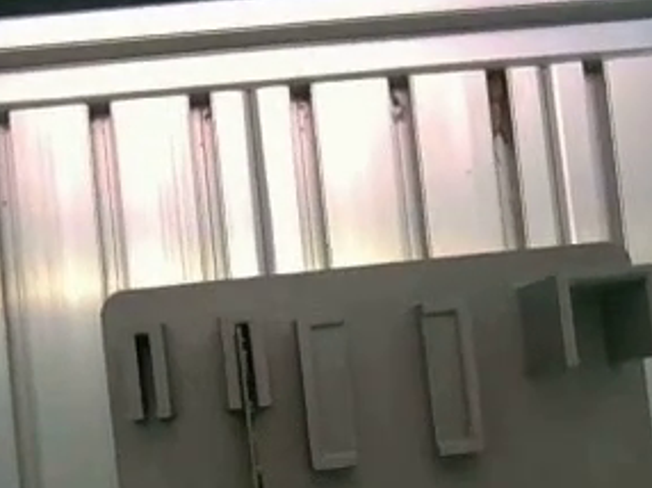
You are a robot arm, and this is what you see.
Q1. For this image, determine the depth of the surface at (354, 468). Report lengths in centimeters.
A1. 34

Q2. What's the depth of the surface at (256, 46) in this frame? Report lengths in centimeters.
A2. 37

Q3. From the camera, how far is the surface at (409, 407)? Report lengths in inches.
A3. 14

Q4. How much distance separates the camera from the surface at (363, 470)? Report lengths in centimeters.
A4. 34

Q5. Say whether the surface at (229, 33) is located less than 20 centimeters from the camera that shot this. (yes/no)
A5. No.

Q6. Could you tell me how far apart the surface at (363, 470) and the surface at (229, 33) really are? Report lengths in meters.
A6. 0.18

